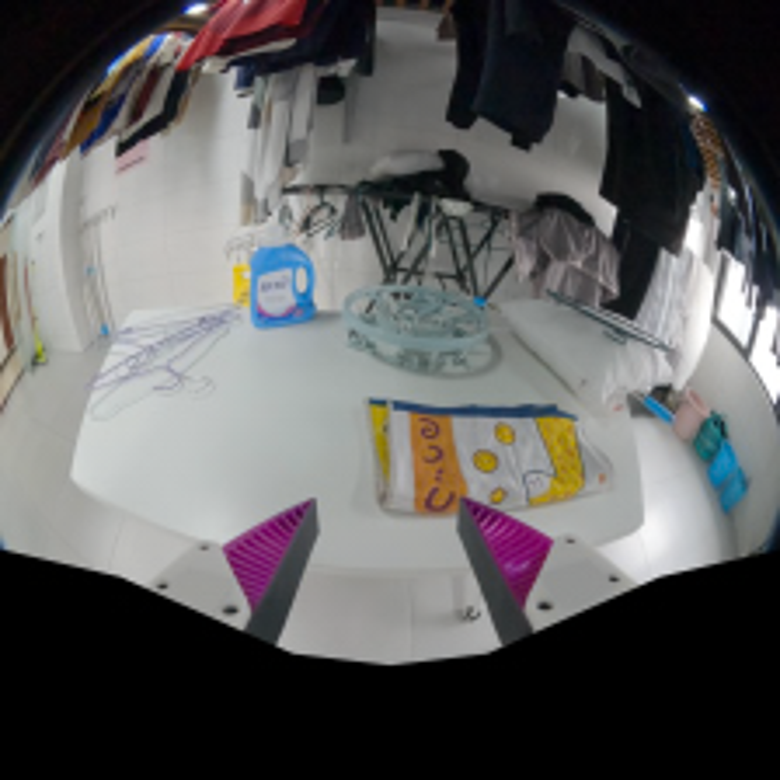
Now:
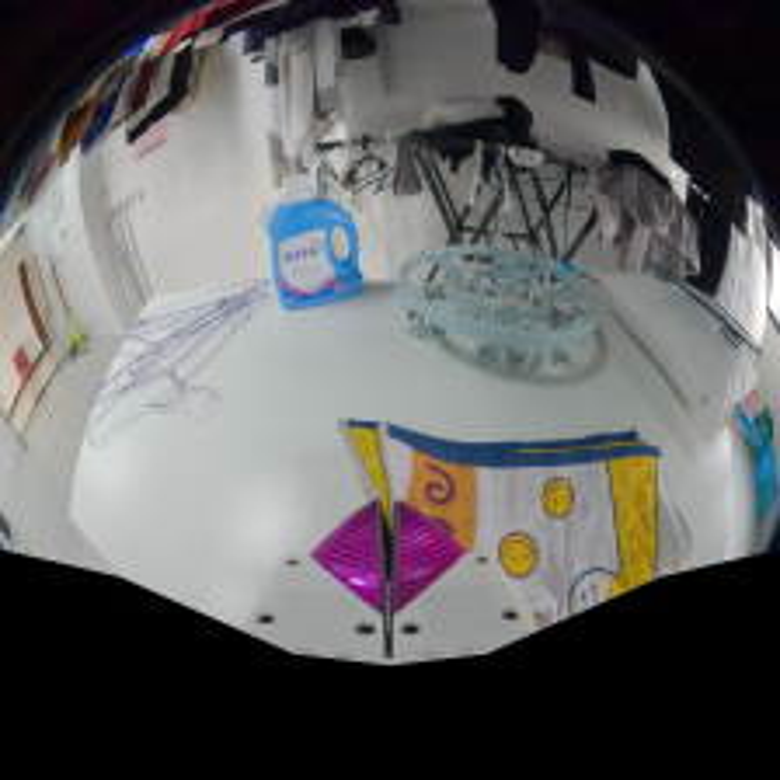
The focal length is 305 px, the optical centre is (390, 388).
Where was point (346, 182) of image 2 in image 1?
[303, 227]
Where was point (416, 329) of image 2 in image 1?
[353, 343]
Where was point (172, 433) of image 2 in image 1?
[175, 408]
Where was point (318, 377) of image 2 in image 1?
[287, 372]
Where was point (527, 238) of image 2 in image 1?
[455, 277]
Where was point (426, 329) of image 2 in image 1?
[361, 342]
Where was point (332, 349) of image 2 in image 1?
[295, 356]
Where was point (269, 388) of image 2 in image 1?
[252, 378]
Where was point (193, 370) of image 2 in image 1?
[186, 367]
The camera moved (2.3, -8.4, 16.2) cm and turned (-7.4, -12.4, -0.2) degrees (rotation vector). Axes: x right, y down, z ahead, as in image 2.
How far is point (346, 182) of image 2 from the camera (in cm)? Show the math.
Same point in image 1: (303, 227)
Lens distortion: too large to triangulate
Depth ≈ 72.3 cm
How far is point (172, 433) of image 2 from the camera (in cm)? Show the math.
Same point in image 1: (175, 408)
Lens distortion: too large to triangulate
Depth ≈ 31.4 cm
